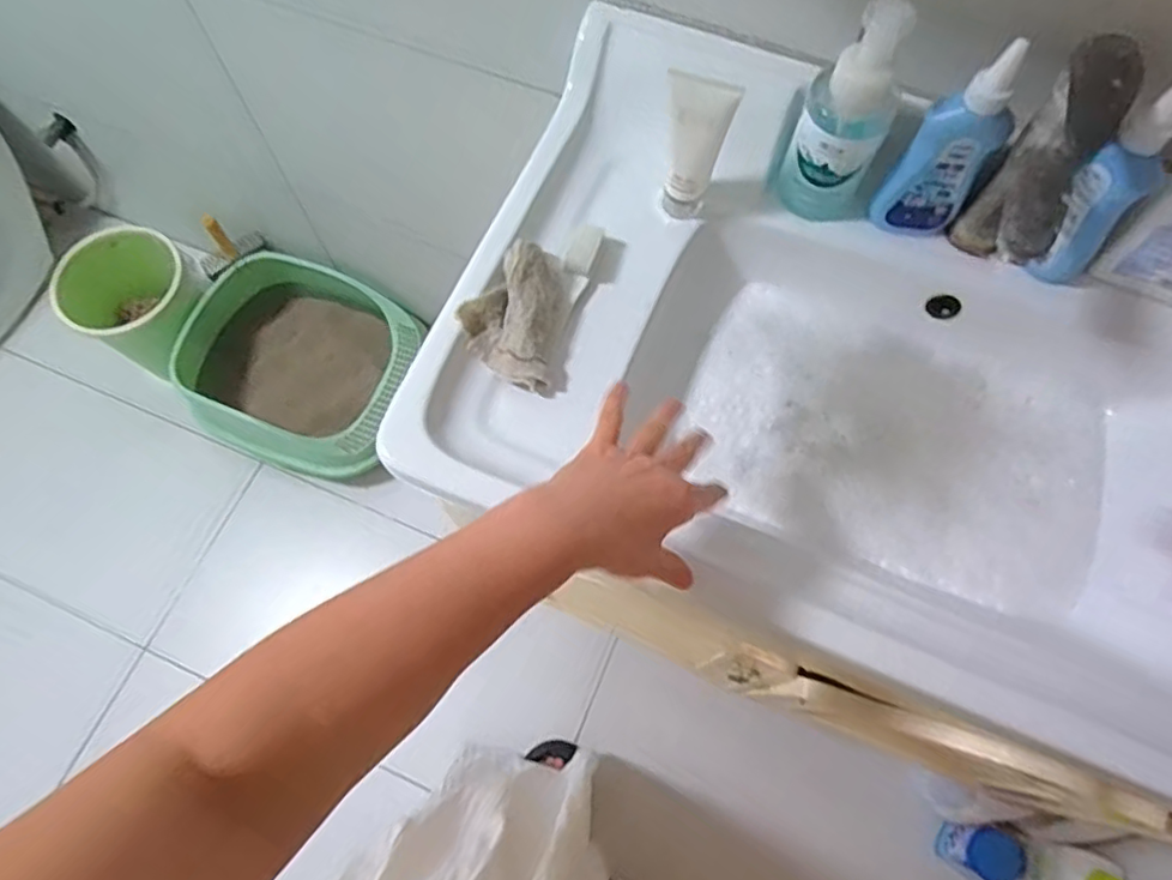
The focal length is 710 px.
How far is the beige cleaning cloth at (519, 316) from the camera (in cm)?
60.4
